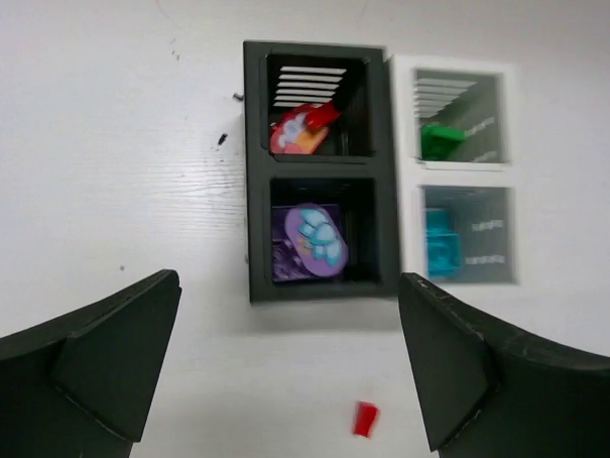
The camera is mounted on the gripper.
Report the point-to-point distance between the spot at pixel 192,135 and the spot at pixel 306,360. (Unit: meters)
Roughly 0.252 m
Tell me: the spot at pixel 71,187 or the spot at pixel 508,280, which is nearer the camera?
The spot at pixel 508,280
Say the depth of the spot at pixel 192,135. (Unit: meters)
Roughly 0.398 m
Need the farther of the spot at pixel 466,362 and the spot at pixel 509,293 from the camera.
The spot at pixel 509,293
Measure the straight-line distance from the spot at pixel 509,293 to the spot at pixel 466,362. (Unit: meters)
Roughly 0.240 m
Would you say the spot at pixel 306,360 sits under 0.2 m away from the camera? Reply YES or NO.
NO
From this vantage point, how far off is the spot at pixel 389,125 in meters?
Roughly 0.297 m
